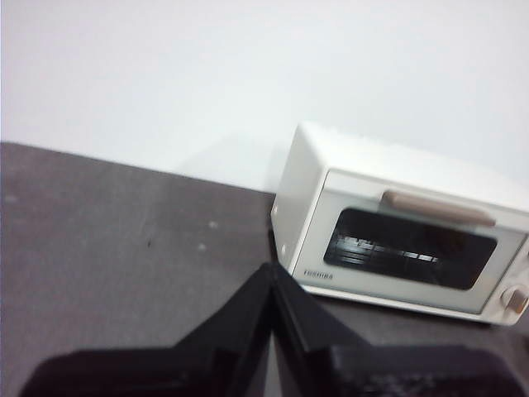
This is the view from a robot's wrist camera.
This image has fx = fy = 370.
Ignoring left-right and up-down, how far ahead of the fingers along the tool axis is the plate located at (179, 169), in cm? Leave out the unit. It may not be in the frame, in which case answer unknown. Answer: unknown
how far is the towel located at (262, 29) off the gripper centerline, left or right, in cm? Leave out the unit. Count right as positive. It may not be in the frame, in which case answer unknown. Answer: unknown
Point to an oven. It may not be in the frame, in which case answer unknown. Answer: (397, 240)
